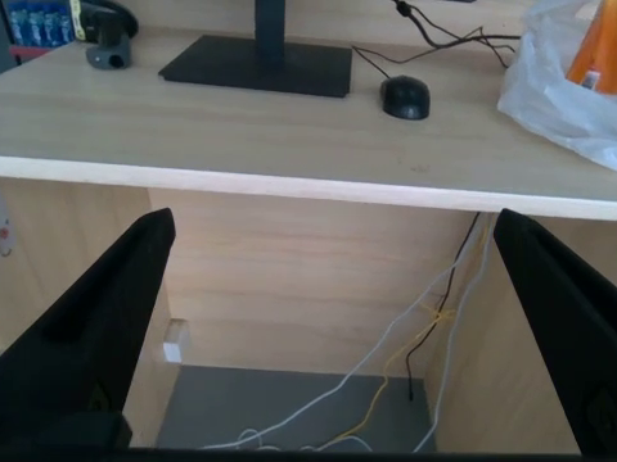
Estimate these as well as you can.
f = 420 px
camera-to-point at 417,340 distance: 1118 millimeters.
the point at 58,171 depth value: 337 millimeters.
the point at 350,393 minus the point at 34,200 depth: 648 millimeters.
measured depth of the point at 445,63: 663 millimeters.
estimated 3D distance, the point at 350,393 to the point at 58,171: 1024 millimeters.
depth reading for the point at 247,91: 492 millimeters.
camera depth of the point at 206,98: 466 millimeters.
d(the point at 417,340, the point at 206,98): 883 millimeters.
